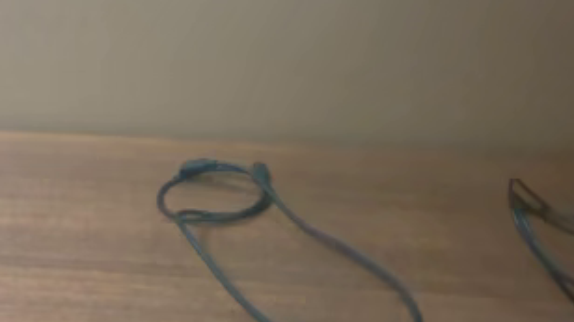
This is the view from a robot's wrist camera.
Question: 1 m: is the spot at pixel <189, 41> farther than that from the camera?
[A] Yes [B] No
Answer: [B]

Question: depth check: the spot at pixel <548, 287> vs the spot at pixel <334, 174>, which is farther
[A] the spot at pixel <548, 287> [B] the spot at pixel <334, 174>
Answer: [B]

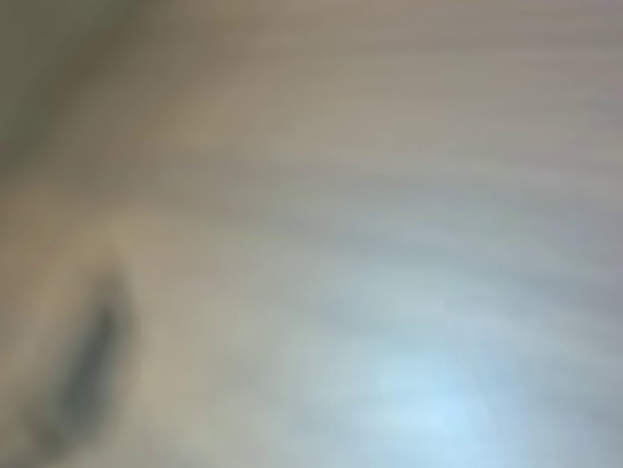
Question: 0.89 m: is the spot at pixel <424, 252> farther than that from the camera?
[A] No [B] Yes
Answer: [A]

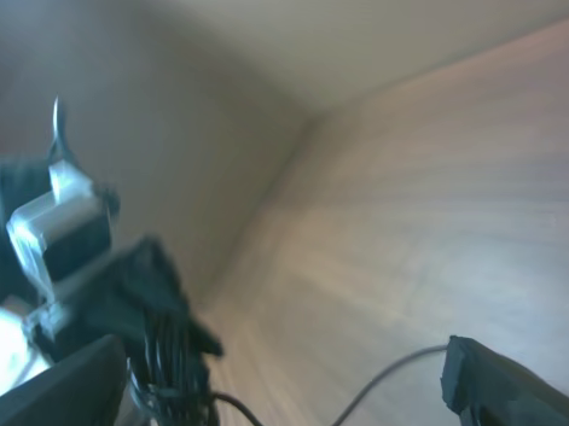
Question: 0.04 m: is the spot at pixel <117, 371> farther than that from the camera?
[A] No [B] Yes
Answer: [B]

